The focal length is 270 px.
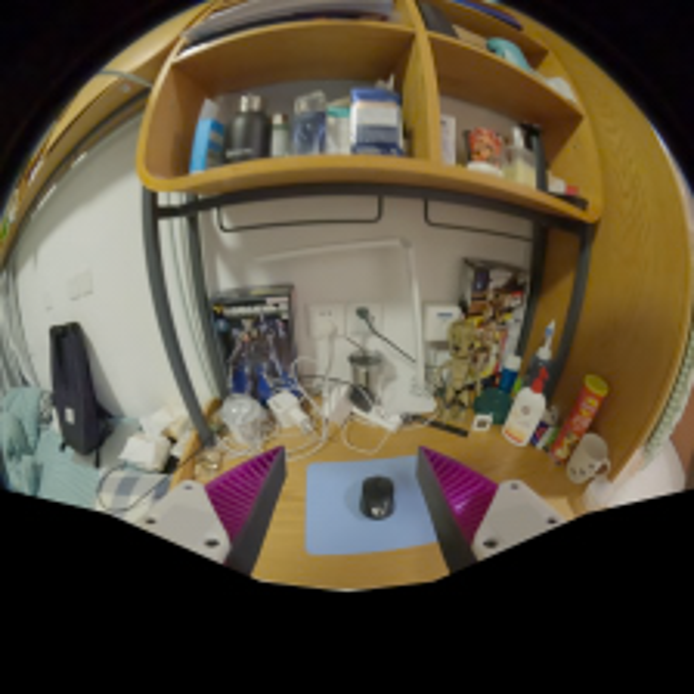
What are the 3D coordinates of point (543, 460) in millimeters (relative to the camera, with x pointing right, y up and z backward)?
(467, -272, -471)

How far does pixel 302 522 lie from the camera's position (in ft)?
1.34

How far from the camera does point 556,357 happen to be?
0.55 meters

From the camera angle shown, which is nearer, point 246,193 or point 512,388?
point 246,193

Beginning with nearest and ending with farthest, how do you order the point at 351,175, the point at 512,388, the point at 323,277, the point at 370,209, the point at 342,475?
the point at 351,175, the point at 342,475, the point at 370,209, the point at 323,277, the point at 512,388

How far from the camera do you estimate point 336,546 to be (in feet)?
1.19

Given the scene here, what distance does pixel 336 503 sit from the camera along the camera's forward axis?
1.468ft

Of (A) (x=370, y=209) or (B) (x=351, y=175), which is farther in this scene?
(A) (x=370, y=209)

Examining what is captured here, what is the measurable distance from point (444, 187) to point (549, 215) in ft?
0.99

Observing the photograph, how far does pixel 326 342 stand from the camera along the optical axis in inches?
27.58

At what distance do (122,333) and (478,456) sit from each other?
1067mm

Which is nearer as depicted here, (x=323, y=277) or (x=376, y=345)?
(x=323, y=277)

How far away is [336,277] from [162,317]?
396 mm

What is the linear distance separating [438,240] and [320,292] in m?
0.32

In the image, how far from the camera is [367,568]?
1.062ft

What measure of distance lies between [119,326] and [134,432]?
0.40 meters

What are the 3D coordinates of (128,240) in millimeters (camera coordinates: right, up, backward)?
(-607, 294, -512)

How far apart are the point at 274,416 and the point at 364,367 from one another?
25.9 cm

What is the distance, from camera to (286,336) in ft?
1.98

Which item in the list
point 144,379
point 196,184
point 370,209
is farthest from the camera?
point 144,379

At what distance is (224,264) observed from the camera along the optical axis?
590mm

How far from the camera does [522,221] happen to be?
57.0cm

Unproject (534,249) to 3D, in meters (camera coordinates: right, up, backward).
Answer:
(0.522, 0.270, -0.586)
